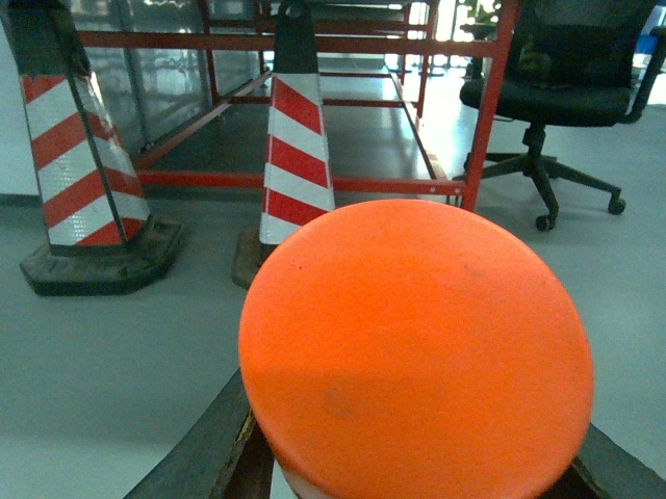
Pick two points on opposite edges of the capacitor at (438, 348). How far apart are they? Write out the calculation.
True size ≈ 5.3 cm
Edge pixels: (239, 348), (590, 348)
Apparent size = 590 - 239 = 351 px
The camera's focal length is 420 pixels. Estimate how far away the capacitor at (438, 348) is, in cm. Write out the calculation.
Depth = focal length × true size / apparent size = 420 × 5.3 / 351 = 6.3 cm
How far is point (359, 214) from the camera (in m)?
0.067
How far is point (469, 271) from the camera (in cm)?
6.2
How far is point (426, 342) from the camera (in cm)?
6.1
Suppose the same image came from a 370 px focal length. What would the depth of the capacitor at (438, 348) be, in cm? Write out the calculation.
Depth = focal length × true size / apparent size = 370 × 5.3 / 351 = 5.6 cm
